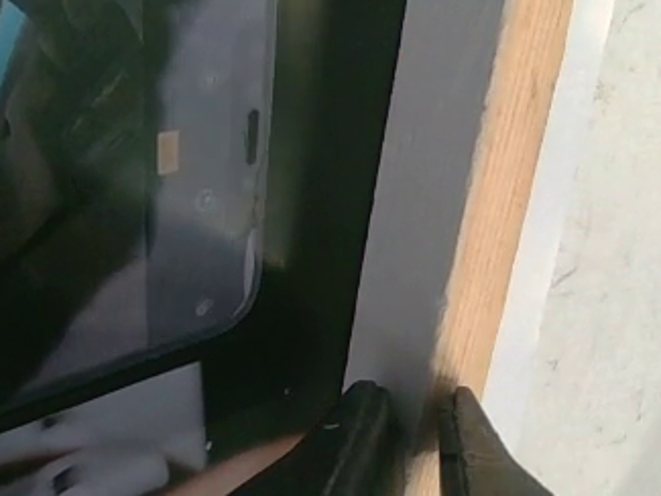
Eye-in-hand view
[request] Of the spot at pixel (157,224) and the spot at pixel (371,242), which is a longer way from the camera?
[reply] the spot at pixel (371,242)
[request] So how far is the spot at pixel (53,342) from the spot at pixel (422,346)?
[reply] 5.8 centimetres
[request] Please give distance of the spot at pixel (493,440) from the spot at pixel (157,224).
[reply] 5.5 centimetres
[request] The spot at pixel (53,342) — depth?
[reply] 12.4 centimetres
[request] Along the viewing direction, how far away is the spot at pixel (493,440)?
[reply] 11.1 centimetres
